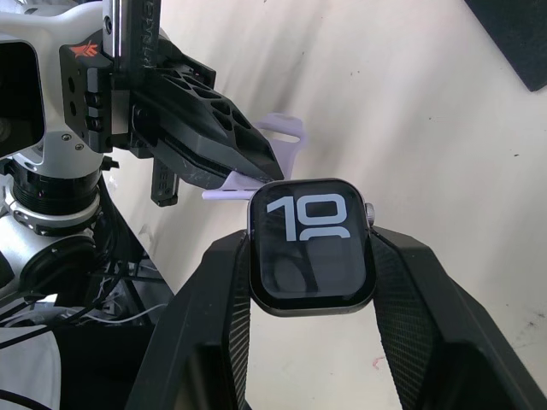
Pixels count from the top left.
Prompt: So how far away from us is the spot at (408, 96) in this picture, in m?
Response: 0.179 metres

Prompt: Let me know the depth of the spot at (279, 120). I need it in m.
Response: 0.156 metres

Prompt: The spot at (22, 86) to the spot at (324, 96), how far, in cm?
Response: 16.5 centimetres

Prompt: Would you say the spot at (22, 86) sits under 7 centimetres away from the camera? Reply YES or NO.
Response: NO

